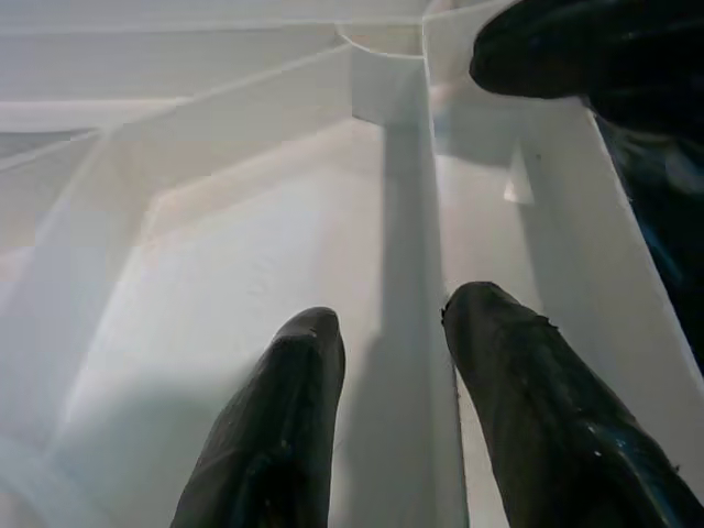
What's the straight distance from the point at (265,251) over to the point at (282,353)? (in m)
0.088 m.
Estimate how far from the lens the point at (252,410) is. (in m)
0.063 m.
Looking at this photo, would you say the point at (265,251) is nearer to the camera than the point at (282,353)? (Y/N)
N.
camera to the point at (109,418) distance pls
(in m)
0.124 m.
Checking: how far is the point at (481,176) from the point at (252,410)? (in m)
0.131 m.
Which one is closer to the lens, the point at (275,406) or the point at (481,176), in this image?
The point at (275,406).
